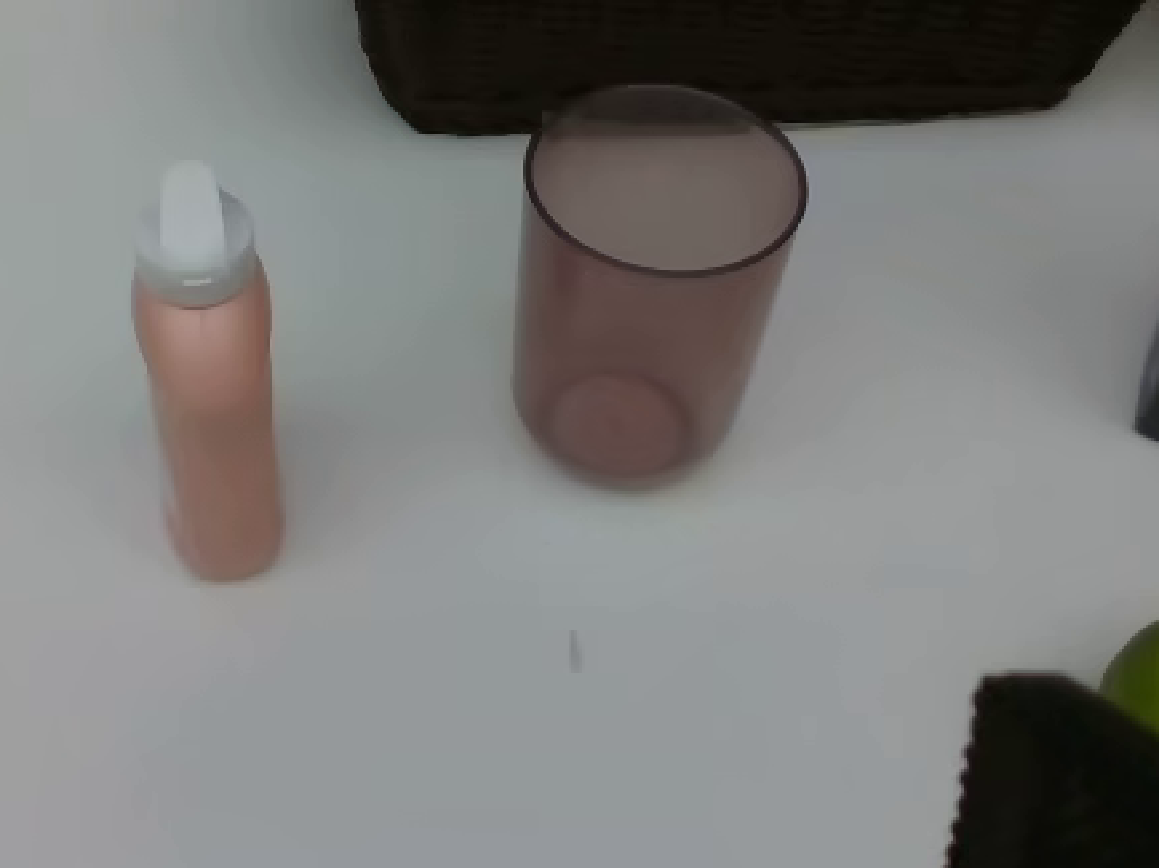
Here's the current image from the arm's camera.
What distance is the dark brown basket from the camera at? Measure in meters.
0.503 m
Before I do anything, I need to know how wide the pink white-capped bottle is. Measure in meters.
0.030 m
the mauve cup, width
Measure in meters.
0.064 m
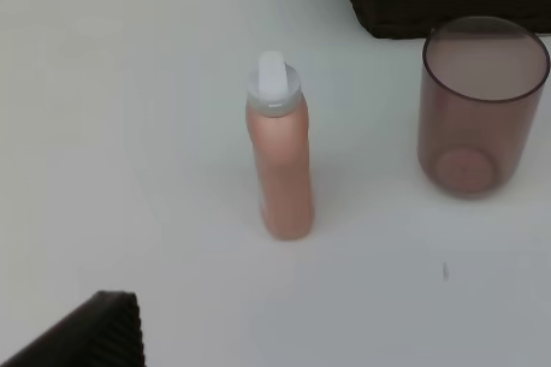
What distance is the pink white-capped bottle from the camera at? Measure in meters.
0.383 m
